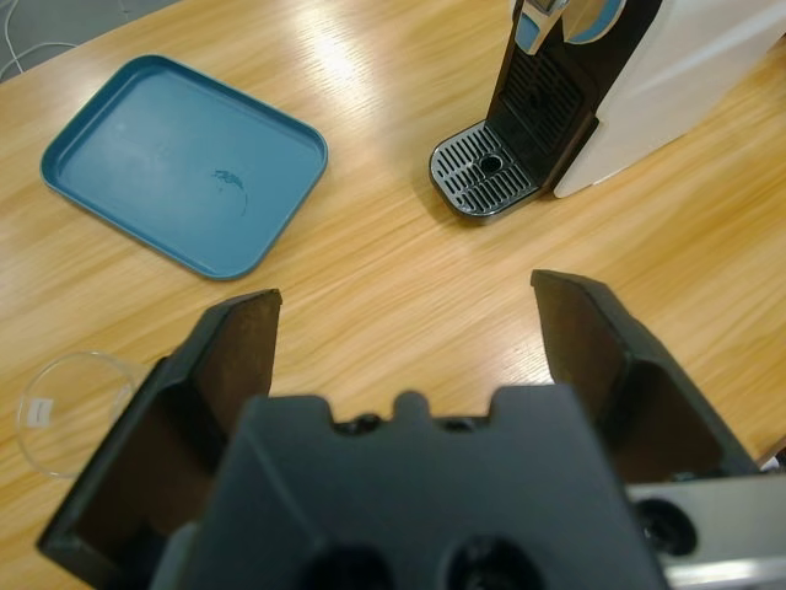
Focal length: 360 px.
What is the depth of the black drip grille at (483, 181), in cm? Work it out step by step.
Actual size: about 8.0 cm
Edges: (453, 137), (502, 209)
Apparent size = sqrt((502 - 453)^2 + (209 - 137)^2) = 87 px
Depth = focal length * actual size / apparent size = 360 * 8.0 / 87 = 33.1 cm
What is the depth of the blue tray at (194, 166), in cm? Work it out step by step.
Actual size: about 17.2 cm
Edges: (141, 239), (226, 86)
Apparent size = sqrt((226 - 141)^2 + (239 - 86)^2) = 175 px
Depth = focal length * actual size / apparent size = 360 * 17.2 / 175 = 35.4 cm
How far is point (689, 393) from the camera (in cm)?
6.7
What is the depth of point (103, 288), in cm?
31.1
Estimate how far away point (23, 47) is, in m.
1.356
